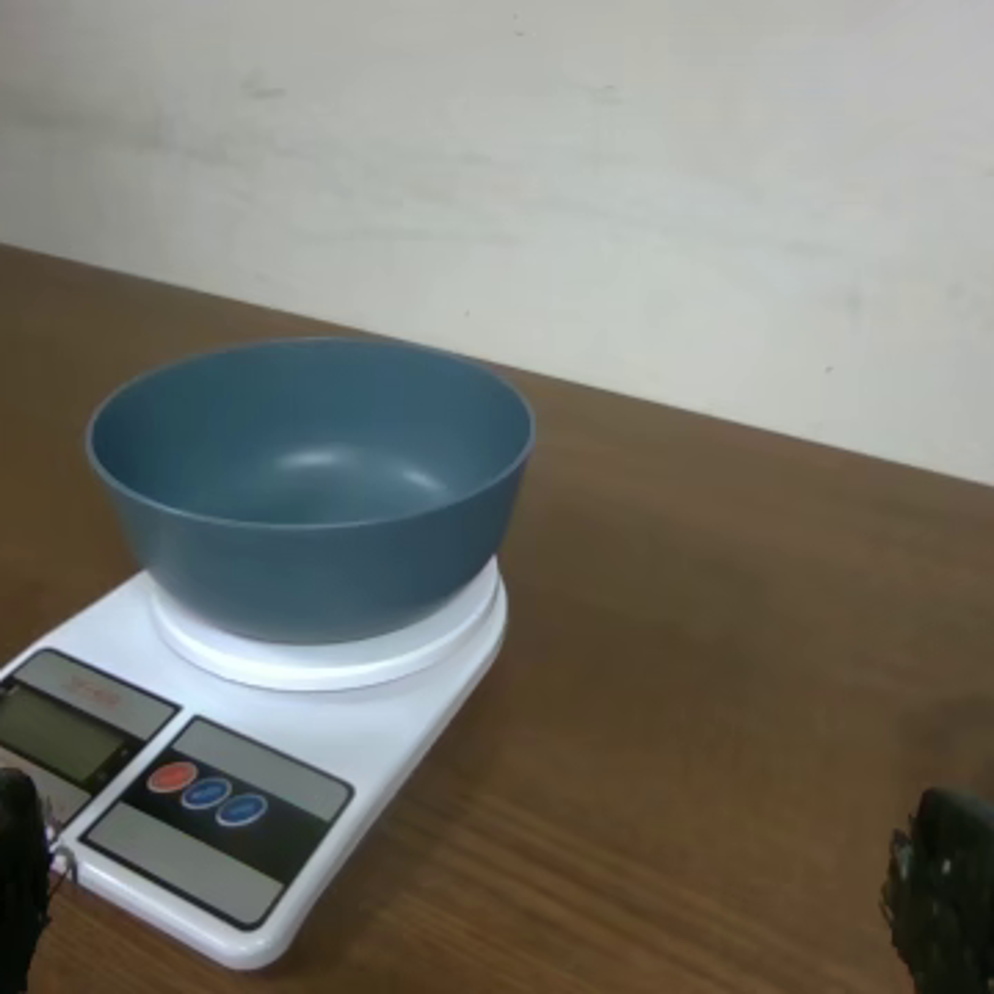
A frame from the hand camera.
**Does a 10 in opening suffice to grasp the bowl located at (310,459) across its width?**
yes

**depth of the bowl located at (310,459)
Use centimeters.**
42.4 cm

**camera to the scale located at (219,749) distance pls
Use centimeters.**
30.4 cm

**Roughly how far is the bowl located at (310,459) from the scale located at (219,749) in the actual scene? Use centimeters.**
15.8 cm

